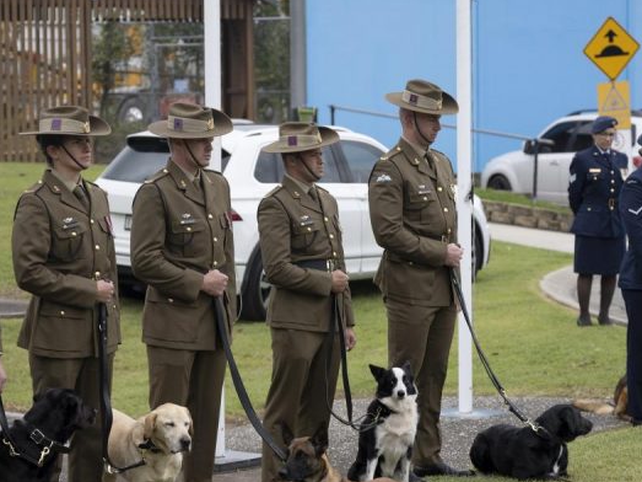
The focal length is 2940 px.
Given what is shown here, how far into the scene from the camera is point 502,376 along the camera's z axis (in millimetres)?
25040

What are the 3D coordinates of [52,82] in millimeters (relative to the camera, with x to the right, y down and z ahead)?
(-5010, -2941, 54657)

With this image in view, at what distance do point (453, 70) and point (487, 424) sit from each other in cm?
3772

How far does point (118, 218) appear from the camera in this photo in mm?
28681

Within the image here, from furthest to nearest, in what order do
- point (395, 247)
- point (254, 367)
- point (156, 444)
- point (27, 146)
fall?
point (27, 146) → point (254, 367) → point (395, 247) → point (156, 444)

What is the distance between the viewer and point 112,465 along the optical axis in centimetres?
1462

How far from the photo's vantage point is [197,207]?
15.0 m

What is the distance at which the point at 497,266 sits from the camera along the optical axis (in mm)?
37061

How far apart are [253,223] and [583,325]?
337 cm

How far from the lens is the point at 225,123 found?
51.5ft

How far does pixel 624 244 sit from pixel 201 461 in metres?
15.1

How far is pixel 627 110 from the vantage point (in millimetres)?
34597

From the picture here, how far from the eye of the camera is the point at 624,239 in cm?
3000

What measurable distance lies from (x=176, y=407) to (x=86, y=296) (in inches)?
27.1

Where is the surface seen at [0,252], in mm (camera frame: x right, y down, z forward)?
(-3885, 141, 35544)

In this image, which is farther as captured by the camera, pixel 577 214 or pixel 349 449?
pixel 577 214

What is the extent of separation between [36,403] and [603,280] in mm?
16232

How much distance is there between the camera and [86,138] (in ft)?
46.7

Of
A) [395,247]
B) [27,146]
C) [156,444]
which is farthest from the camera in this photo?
[27,146]

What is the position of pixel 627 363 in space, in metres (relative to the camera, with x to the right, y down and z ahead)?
(2.18, 0.87, 20.93)

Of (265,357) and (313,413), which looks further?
(265,357)

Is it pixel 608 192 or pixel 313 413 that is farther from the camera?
pixel 608 192

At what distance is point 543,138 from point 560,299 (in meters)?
19.9
